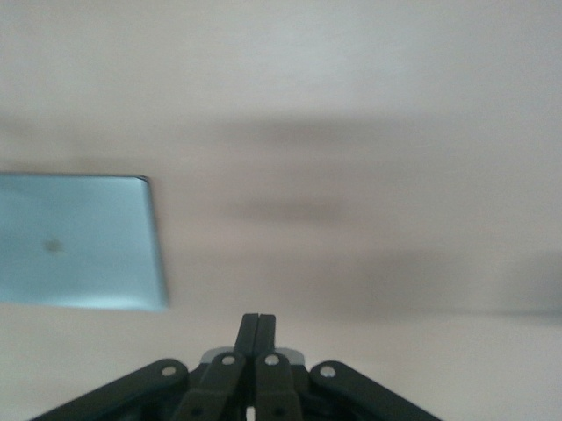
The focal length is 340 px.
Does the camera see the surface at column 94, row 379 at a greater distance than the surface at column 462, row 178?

Yes

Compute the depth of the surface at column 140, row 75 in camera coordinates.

409 millimeters

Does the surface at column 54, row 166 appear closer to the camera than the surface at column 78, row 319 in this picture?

Yes

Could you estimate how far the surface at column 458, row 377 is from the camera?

532 millimeters

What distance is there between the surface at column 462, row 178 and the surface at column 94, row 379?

669 millimeters

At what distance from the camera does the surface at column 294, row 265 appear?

483 millimeters

